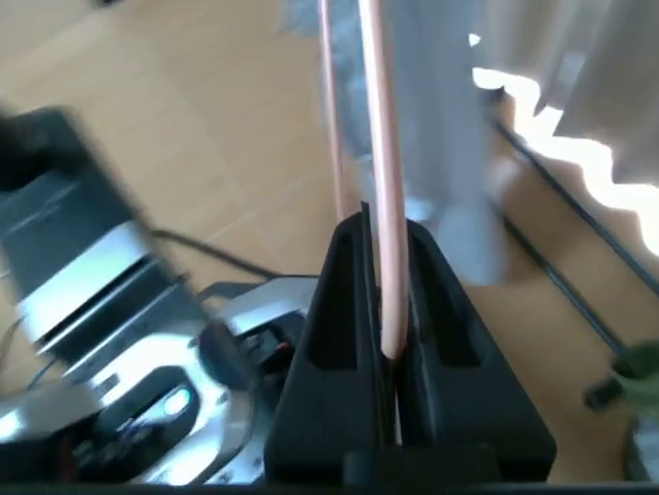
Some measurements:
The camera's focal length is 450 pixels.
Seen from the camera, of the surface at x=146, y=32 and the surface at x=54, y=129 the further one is the surface at x=146, y=32.
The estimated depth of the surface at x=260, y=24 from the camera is one hundred forty-nine centimetres.
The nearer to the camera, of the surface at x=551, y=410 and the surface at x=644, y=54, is the surface at x=644, y=54.
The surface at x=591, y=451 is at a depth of eighty-nine centimetres.
